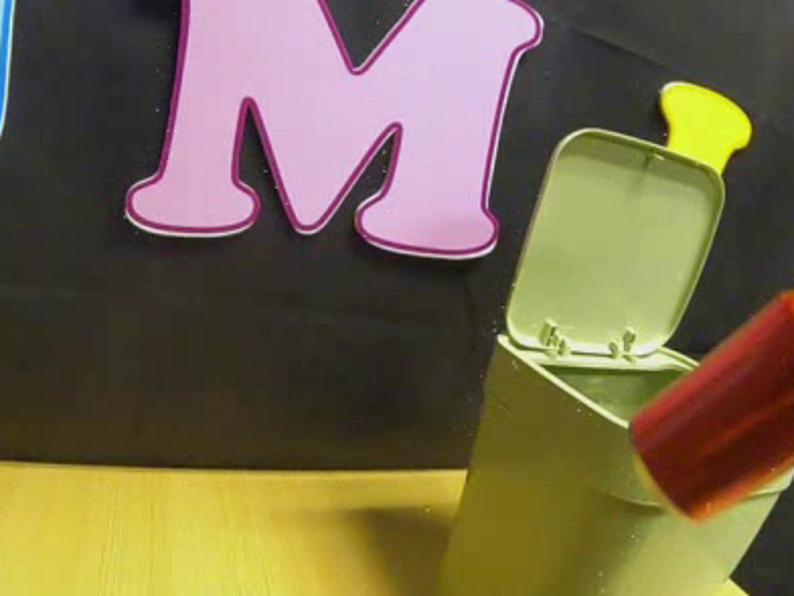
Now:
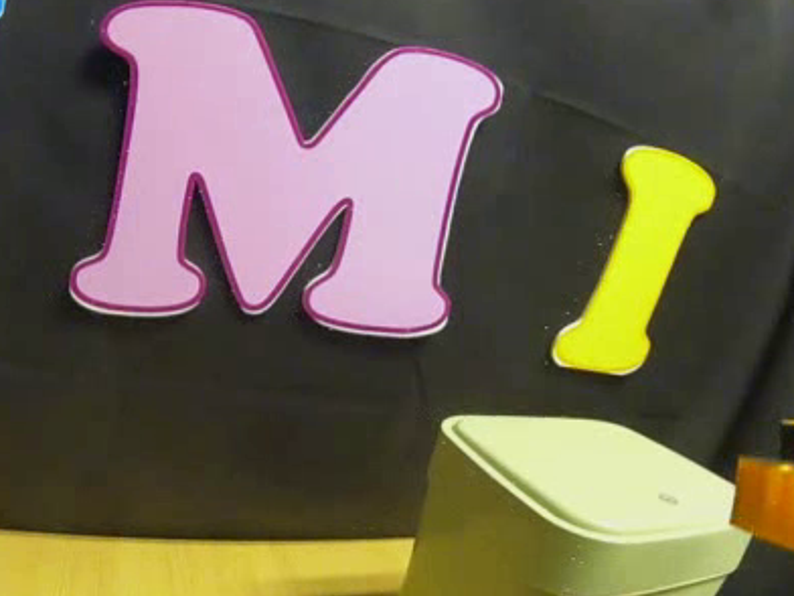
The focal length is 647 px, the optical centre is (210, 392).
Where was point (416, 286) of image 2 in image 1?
[465, 209]
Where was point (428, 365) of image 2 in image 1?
[477, 288]
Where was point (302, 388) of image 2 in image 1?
[354, 309]
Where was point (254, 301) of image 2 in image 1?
[307, 221]
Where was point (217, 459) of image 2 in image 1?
[271, 385]
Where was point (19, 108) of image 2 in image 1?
[70, 40]
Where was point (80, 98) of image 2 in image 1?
[131, 29]
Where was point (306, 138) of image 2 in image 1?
[356, 65]
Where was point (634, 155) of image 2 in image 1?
[673, 90]
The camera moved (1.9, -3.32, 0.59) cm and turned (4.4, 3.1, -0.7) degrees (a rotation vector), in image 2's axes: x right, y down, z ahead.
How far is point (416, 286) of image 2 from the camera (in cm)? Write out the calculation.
In image 1: (465, 209)
Lens distortion: too large to triangulate
Estimated depth: about 55.9 cm
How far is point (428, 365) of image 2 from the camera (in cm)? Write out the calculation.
In image 1: (477, 288)
Lens distortion: too large to triangulate
Estimated depth: about 59.9 cm
